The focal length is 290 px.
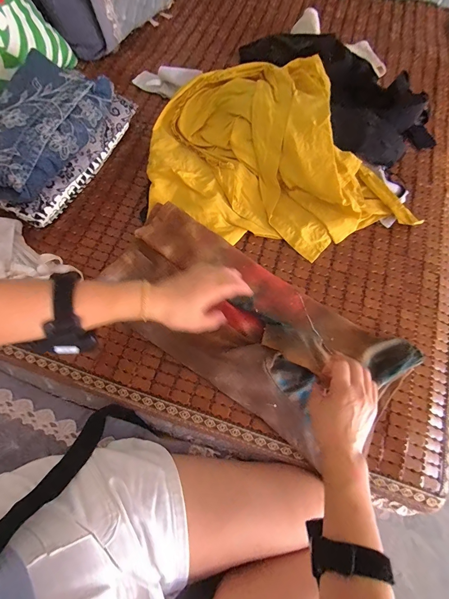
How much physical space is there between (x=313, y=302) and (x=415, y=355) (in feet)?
0.57

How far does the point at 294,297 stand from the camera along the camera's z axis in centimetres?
49.9

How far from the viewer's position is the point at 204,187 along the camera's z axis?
0.57 meters

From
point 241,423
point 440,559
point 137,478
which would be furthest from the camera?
point 440,559

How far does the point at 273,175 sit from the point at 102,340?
1.436 ft

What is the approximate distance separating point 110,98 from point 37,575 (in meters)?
0.67

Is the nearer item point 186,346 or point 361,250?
point 186,346

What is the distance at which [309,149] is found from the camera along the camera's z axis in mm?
537

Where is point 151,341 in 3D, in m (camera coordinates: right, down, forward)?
(-0.120, 0.068, 0.473)

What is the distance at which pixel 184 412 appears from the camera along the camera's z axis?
0.44 meters

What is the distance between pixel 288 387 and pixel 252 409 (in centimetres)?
6.4

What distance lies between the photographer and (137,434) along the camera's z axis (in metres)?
0.47

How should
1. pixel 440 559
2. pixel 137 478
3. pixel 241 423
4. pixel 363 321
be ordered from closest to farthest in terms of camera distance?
pixel 137 478, pixel 241 423, pixel 363 321, pixel 440 559

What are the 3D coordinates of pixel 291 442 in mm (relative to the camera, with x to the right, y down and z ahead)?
(98, 209, 424)

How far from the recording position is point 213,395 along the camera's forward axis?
0.45 m

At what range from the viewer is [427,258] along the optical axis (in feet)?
1.82

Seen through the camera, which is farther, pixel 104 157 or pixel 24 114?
pixel 104 157

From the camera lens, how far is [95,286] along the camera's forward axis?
1.060 feet

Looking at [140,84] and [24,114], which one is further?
[140,84]

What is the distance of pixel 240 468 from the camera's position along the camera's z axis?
0.42 metres

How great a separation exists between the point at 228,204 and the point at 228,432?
0.40 metres

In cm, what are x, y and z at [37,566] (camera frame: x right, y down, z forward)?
(-17.6, 25.0, 27.1)

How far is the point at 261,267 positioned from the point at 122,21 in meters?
0.71
